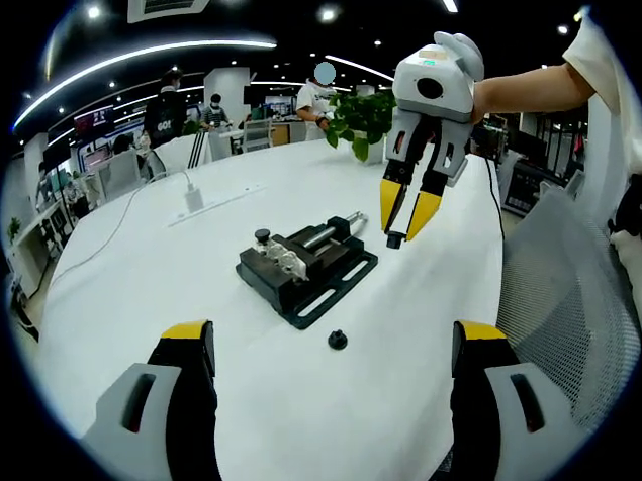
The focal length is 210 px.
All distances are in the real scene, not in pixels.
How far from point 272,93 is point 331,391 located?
6557 millimetres

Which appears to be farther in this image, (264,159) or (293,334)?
(264,159)

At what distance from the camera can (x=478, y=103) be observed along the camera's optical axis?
0.140 m

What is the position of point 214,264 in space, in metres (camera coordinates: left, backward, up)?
(0.158, -0.290, -0.036)

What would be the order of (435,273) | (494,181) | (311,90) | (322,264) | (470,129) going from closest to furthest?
(470,129) < (322,264) < (435,273) < (494,181) < (311,90)

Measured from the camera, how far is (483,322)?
0.184m

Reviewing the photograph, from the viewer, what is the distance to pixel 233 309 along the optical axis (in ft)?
0.729

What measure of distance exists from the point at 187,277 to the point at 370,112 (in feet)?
2.385

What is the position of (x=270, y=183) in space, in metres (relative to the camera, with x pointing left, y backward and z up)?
(0.146, -0.588, 0.163)

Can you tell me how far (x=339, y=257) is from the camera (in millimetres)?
262

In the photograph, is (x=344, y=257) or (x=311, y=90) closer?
(x=344, y=257)

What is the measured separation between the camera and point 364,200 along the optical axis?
46.9 centimetres

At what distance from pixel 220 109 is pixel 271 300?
445.0 centimetres

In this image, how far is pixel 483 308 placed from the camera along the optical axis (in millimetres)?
201

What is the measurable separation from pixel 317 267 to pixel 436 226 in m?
0.269

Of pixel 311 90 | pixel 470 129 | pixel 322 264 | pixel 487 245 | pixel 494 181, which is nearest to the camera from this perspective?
pixel 470 129

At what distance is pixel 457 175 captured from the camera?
157mm

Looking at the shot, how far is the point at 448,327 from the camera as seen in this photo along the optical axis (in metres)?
0.189

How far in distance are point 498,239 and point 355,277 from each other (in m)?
0.325

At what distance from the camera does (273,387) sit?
0.149 metres

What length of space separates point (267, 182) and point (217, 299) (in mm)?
443

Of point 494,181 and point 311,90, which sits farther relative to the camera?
point 311,90

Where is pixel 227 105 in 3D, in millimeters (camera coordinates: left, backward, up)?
(2447, -4341, 3442)
